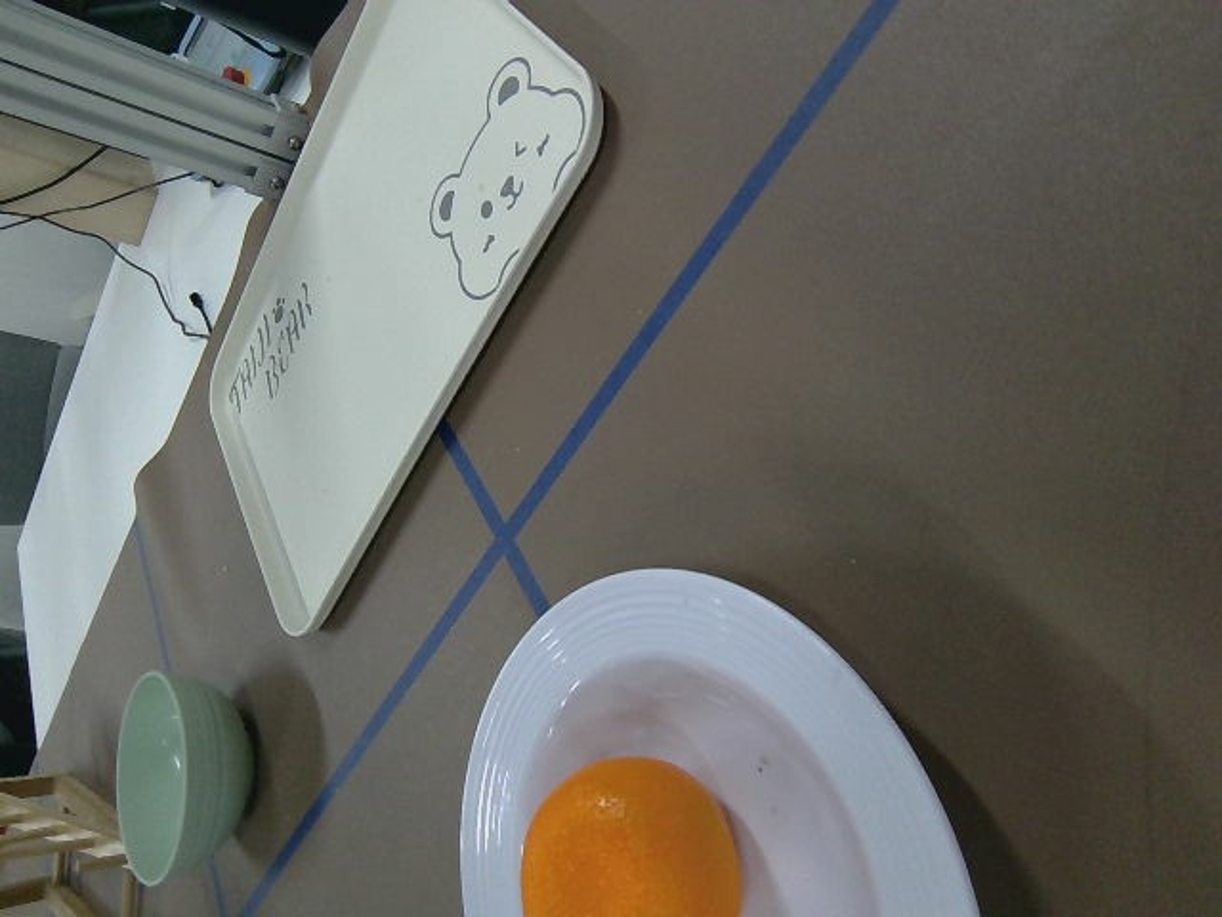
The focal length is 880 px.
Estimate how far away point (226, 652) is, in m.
0.648
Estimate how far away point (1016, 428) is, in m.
0.261
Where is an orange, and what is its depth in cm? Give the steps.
Location: (631, 841)
Endpoints: (527, 837), (732, 837)
Span in the image = 732 - 527 = 205 px
True span: about 6.8 cm
Depth = focal length * true span / span in the image = 880 * 6.8 / 205 = 29.2 cm
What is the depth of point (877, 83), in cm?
30.8
